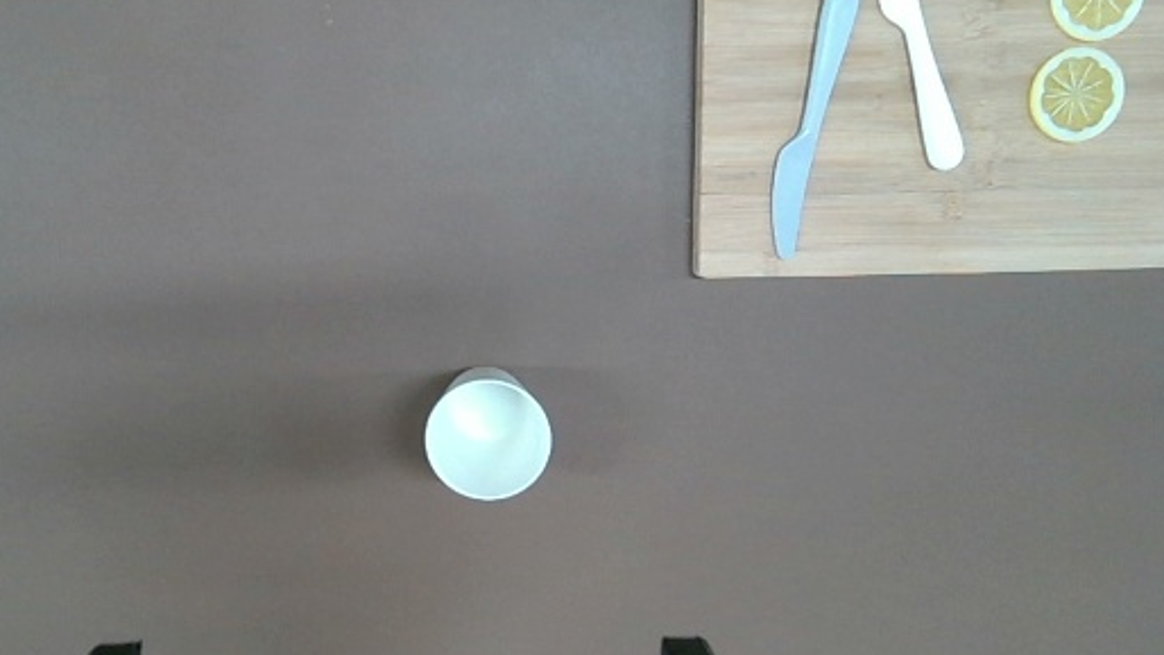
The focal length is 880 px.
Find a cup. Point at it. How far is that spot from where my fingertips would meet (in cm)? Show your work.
Where the fingertips would meet: pixel (402, 653), depth ≈ 16.4 cm
Cup: pixel (488, 431), depth ≈ 56.5 cm
Ahead = object depth - fingertip depth = 56.5 - 16.4 = 40.1 cm
Right of the fingertips ≈ 2.9 cm
Down from the fingertips ≈ 0.3 cm
Distance = √(ahead² + right² + down²) = √(40.1² + 2.9² + 0.3²) = 40.2 cm
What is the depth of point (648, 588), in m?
0.64
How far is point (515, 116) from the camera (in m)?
0.58
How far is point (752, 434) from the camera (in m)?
0.61
